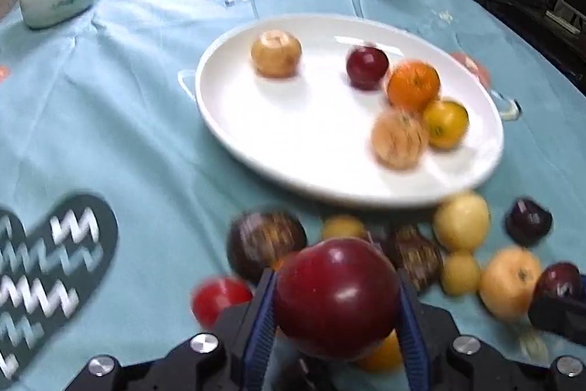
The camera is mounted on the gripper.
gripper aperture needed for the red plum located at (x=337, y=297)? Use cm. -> roughly 3.6 centimetres
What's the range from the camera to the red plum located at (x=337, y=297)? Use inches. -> I'd say 3.7 inches.
